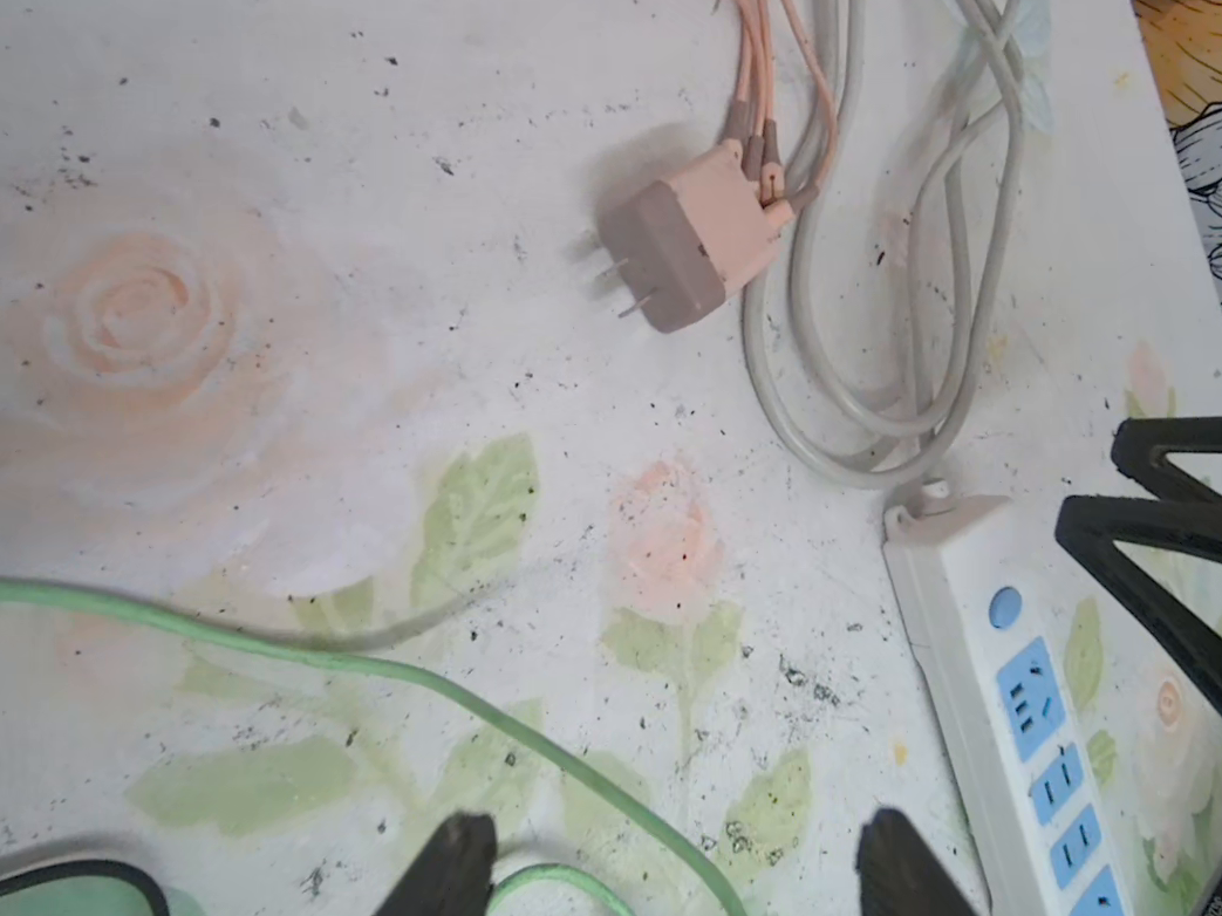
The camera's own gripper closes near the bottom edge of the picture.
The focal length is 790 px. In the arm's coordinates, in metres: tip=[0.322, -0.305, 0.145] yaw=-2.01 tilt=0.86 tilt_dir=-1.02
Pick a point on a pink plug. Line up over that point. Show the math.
Pink plug: pixel (683, 247)
Going straight down, the gripper lands at: (392, 728)
Gap right in the image: about 0.070 m
Gap up in the image: about 0.128 m
Image right, in the arm's axes = (cos(yaw), sin(yaw)) = (cos(-2.01), sin(-2.01)) = (-0.425, -0.905)
Image up, in the arm's axes = (-sin(yaw), cos(yaw)) = (0.905, -0.425)
Move = gap right * image right + gap up * image up = 0.070 * (-0.425, -0.905) + 0.128 * (0.905, -0.425) = (0.086, -0.118) m
Goal = tip + move = (0.322, -0.305) + (0.086, -0.118) = (0.408, -0.423) m
Length of the move = sqrt(0.086^2 + (-0.118)^2) = 0.146 m
Lined up to begin with (within 0.02 m)? 0.146 >= 0.02, so no
